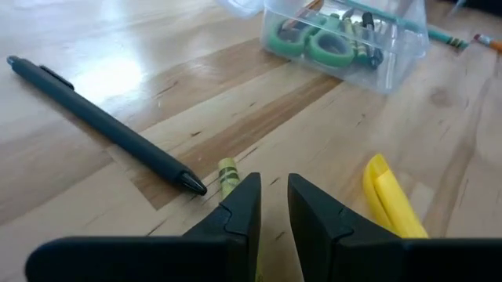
Seen from the wrist camera, if a straight sideways move brings the gripper against the orange pencil at pixel [481, 38], which side of the orange pencil at pixel [481, 38], right or left, gets touched?
a: left b: right
Answer:
a
Turned a quarter turn counterclockwise, would the olive-yellow pencil at pixel [229, 173] sit above the orange pencil at pixel [481, 38] in the picture?
a: yes b: no
Answer:
b
Moving the box at pixel [343, 44] which way, left or right, would make it more off-centre in the picture?
a: left b: right
Answer:
b
